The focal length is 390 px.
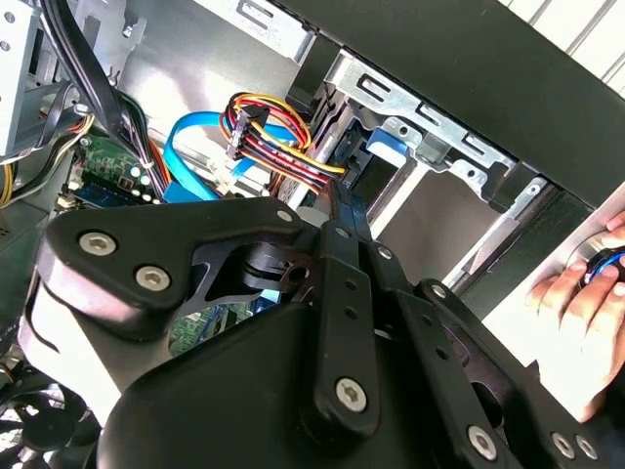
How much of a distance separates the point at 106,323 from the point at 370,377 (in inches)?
1.92

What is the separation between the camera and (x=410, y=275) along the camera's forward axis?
253mm

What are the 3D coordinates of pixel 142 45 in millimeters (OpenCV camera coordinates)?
(-125, -137, 283)

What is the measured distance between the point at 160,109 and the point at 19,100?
16.6 centimetres

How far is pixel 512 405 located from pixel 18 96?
193 mm

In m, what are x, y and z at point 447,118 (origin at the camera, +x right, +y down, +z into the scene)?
(0.050, -0.042, 0.142)

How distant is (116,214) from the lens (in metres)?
0.08

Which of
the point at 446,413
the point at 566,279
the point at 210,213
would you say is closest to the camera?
the point at 446,413

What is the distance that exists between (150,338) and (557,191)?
156 millimetres

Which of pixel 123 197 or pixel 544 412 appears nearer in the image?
pixel 544 412

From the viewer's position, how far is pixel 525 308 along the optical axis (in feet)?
1.30

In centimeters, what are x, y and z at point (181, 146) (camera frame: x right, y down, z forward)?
(-10.8, -7.0, 31.9)

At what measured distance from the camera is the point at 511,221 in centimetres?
16.4

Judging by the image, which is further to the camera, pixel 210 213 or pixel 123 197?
pixel 123 197

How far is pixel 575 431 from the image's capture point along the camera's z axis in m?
0.09

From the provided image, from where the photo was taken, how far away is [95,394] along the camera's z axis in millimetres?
68

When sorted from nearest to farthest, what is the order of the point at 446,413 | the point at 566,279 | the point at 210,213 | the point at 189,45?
the point at 446,413 → the point at 210,213 → the point at 189,45 → the point at 566,279

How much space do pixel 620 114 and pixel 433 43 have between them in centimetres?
7.5

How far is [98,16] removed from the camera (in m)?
0.22

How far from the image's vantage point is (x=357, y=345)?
77 millimetres

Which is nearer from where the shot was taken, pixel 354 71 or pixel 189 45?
pixel 354 71

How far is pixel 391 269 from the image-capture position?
12.3 cm

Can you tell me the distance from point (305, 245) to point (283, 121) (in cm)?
10.5
